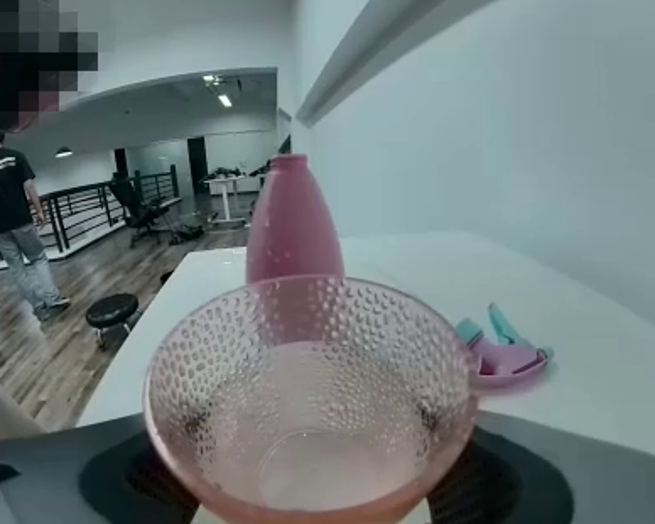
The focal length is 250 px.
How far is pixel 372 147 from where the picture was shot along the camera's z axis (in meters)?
1.252

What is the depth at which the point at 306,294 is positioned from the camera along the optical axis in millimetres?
94

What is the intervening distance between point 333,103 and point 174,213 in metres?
3.772

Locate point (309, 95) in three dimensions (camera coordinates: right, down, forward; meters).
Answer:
(-0.138, -1.423, 2.002)

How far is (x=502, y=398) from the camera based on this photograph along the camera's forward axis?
0.152m

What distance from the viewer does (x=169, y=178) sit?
4635mm

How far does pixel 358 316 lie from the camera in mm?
91

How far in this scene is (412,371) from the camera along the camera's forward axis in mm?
79

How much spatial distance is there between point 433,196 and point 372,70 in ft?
2.682

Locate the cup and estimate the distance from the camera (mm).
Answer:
[308,393], 91 mm

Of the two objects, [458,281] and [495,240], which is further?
[495,240]

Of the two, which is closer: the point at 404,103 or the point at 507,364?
the point at 507,364

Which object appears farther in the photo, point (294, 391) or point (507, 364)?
point (507, 364)

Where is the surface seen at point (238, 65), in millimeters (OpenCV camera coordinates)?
(-1077, -2498, 2723)

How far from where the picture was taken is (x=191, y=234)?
3.519m

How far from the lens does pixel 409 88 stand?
2.758 ft

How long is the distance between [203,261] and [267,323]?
37.9 centimetres

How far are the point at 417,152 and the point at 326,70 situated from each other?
3.383 ft
